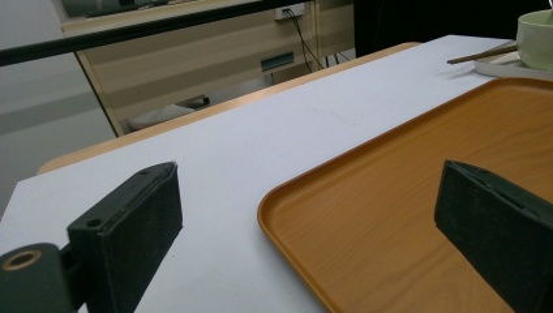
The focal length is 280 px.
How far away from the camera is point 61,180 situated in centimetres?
31.7

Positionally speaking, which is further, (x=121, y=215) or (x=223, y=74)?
(x=223, y=74)

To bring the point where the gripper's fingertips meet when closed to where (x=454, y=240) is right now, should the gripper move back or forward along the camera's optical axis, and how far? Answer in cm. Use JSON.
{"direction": "back", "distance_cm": 2.4}

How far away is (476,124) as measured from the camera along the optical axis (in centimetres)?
28.9

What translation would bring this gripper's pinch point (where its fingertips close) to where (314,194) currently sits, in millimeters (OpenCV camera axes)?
(22, 24, 121)

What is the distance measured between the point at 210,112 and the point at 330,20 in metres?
1.36

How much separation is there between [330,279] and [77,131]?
1.34 m

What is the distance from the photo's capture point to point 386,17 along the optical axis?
51.97 inches

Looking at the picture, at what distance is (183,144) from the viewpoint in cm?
35.1

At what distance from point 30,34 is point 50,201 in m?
1.08

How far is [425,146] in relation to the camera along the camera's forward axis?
0.880 feet

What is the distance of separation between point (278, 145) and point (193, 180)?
0.324 ft

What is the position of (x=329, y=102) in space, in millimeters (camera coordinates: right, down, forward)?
(73, -76, 398)

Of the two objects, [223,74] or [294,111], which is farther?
[223,74]

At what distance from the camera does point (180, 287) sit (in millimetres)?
180

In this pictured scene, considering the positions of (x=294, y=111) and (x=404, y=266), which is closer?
(x=404, y=266)

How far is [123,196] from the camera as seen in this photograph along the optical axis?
72 mm

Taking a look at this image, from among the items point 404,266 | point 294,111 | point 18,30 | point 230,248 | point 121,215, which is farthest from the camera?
point 18,30

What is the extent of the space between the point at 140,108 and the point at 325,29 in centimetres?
106.7

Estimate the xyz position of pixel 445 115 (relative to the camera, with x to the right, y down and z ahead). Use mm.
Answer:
(187, -46, 313)

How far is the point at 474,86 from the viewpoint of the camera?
0.37 m

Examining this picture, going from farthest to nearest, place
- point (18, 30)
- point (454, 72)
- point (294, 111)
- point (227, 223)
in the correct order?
point (18, 30)
point (454, 72)
point (294, 111)
point (227, 223)

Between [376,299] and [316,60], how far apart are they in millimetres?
1628

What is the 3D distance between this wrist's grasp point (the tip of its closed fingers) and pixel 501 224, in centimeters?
6.4

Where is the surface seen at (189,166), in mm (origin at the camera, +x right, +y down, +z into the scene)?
(-95, 11, 306)

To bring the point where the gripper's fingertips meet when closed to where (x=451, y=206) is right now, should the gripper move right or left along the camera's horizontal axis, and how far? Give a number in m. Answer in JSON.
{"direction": "right", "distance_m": 0.046}

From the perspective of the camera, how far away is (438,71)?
44.1 cm
